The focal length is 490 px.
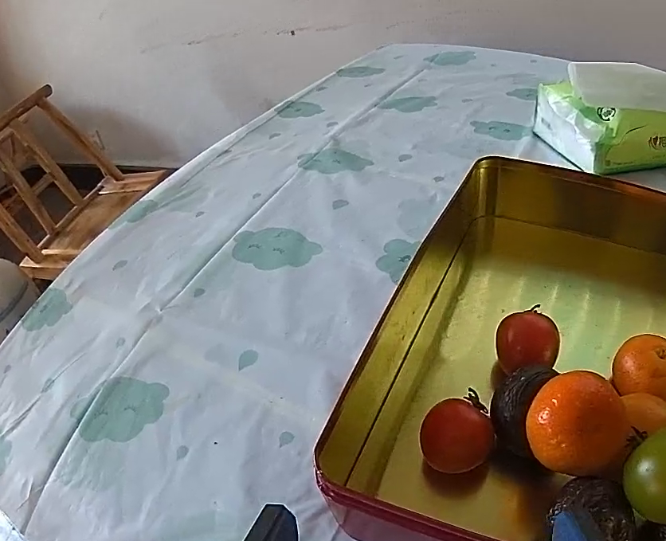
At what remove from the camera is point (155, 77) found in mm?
1456

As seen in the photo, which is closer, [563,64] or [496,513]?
[496,513]

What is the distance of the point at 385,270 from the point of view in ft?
1.00

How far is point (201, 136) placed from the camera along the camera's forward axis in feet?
4.97

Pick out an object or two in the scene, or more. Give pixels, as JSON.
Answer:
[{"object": "wooden chair", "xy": [28, 163]}]

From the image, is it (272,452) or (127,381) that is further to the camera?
(127,381)

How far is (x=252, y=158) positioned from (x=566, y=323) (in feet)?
1.09

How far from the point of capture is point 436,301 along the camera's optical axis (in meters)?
0.28

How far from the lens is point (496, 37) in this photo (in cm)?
84.7

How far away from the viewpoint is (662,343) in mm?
191

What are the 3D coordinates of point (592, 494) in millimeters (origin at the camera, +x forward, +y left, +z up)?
(144, -92, -78)

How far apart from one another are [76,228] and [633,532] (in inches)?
51.88

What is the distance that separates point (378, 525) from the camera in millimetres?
154

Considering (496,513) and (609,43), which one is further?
(609,43)

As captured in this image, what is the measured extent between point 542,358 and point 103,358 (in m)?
0.26

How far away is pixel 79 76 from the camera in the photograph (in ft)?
5.48

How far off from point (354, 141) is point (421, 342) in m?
0.26

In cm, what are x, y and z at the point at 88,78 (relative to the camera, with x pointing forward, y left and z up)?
(164.5, 96.0, 78.8)
